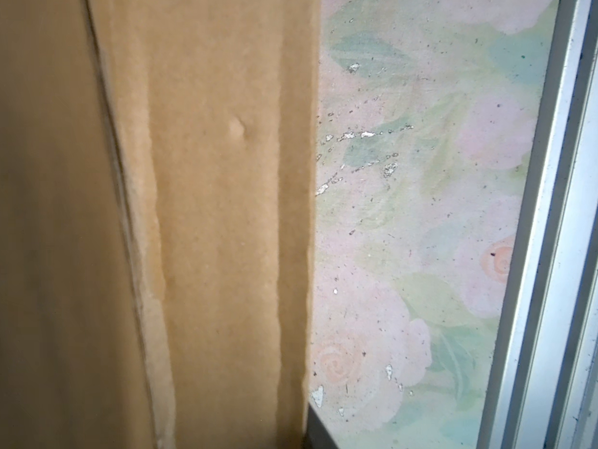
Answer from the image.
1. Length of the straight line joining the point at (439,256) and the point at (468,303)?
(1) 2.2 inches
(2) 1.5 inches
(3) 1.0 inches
2
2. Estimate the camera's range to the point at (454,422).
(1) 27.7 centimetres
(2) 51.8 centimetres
1
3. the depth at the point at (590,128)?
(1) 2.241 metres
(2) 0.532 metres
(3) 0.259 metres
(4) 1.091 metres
3
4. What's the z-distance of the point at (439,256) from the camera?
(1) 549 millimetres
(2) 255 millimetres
2
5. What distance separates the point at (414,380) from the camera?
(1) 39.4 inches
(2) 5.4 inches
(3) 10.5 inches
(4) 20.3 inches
3
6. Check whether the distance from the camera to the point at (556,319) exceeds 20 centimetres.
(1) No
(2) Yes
2
